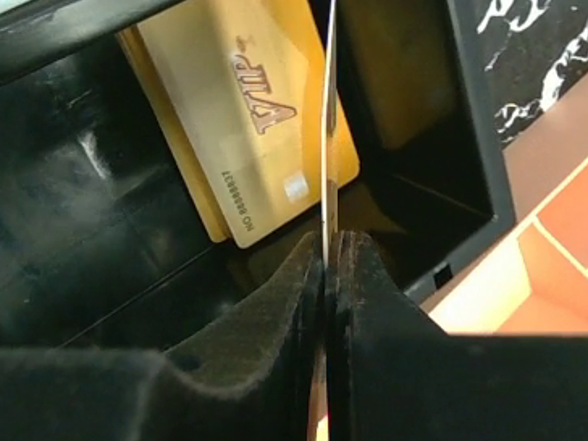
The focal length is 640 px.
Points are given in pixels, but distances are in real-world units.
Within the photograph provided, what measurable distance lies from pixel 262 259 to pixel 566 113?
7.18 inches

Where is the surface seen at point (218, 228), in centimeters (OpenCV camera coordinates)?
(-2.5, 0.2, 22.6)

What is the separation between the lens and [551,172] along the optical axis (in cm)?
27.8

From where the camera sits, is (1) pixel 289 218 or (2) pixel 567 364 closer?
(2) pixel 567 364

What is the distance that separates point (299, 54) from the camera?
20.8cm

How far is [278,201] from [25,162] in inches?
3.13

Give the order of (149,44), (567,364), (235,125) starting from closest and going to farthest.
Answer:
(567,364) → (149,44) → (235,125)

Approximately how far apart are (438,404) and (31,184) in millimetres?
187

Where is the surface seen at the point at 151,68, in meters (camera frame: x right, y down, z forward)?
(-0.042, -0.045, 0.190)

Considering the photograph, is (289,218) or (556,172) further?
(556,172)

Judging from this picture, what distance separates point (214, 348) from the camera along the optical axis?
8.1 cm

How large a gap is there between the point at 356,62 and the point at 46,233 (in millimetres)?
113

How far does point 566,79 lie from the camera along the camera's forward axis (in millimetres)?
313

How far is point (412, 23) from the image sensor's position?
17.4 cm

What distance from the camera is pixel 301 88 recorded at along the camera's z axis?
8.36 inches

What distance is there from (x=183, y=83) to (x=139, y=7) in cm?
7.1

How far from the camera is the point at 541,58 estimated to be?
0.978ft

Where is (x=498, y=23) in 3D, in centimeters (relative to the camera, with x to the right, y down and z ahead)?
(9.3, -9.0, 27.6)

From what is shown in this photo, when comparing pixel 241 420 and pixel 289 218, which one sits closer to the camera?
pixel 241 420

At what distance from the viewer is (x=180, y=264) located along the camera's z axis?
231mm

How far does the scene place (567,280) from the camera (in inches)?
10.92

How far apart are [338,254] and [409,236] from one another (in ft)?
0.288

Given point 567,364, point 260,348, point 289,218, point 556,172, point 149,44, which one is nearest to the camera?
point 567,364
